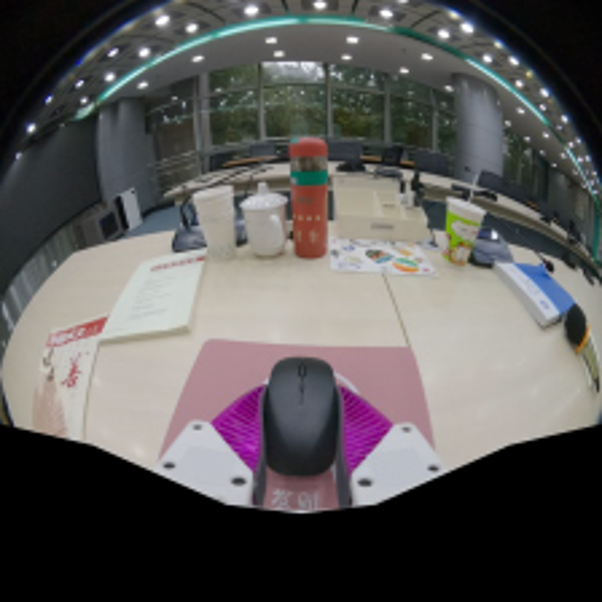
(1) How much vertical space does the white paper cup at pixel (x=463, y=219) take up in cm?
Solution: 13.0 cm.
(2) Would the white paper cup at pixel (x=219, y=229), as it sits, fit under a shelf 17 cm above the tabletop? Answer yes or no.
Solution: Yes.
